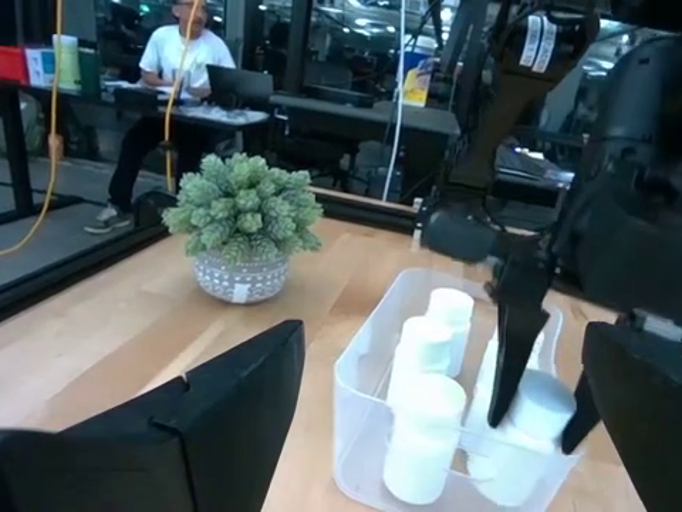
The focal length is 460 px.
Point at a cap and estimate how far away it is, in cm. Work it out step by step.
Location: (543, 407)
Endpoints: (531, 437), (554, 378)
Size in pixels = √((554 - 531)² + (437 - 378)²) = 63 px
Actual size ≈ 3.6 cm
Depth = focal length × actual size / size in pixels = 460 × 3.6 / 63 = 26.3 cm
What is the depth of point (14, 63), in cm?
198.3
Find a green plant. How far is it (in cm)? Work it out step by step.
Location: (246, 212)
Endpoints: (166, 209), (321, 209)
Size in pixels = 321 - 166 = 155 px
Actual size ≈ 14.5 cm
Depth = focal length × actual size / size in pixels = 460 × 14.5 / 155 = 43.0 cm
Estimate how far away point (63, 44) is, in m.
1.884
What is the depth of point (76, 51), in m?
1.926
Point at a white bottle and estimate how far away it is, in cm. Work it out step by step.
Location: (426, 414)
Endpoints: (392, 433), (456, 445)
Size in pixels = √((456 - 392)² + (445 - 433)²) = 65 px
Actual size ≈ 3.5 cm
Depth = focal length × actual size / size in pixels = 460 × 3.5 / 65 = 24.8 cm
